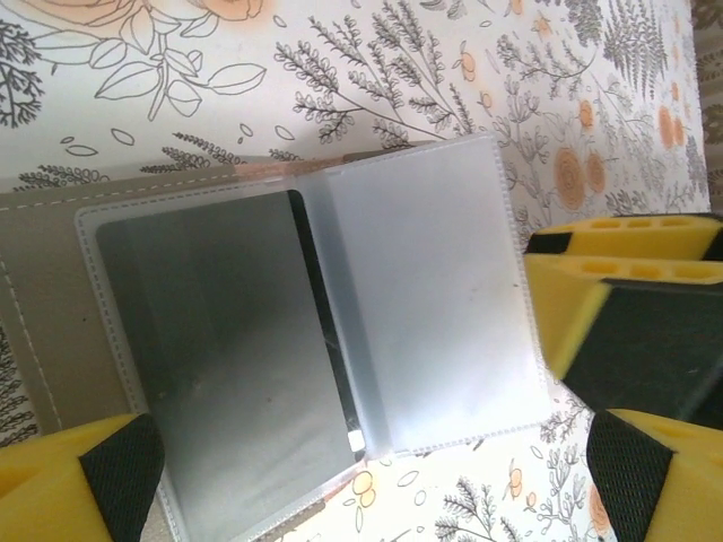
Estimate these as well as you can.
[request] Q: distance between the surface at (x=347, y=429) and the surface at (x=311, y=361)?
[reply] Approximately 2.6 cm.
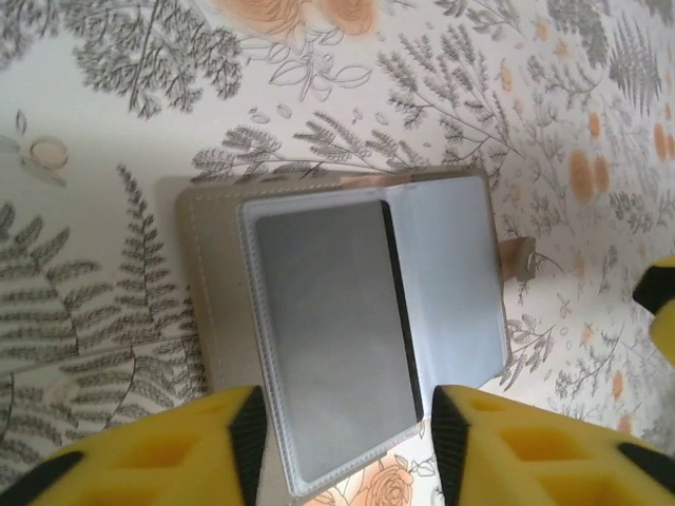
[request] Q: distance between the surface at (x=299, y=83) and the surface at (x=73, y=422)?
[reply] Approximately 12.4 cm.
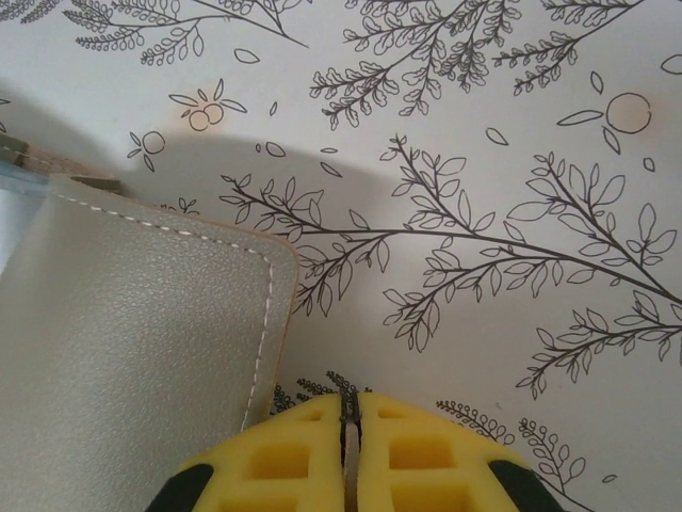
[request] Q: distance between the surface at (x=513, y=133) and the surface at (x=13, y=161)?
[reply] Approximately 11.0 cm.
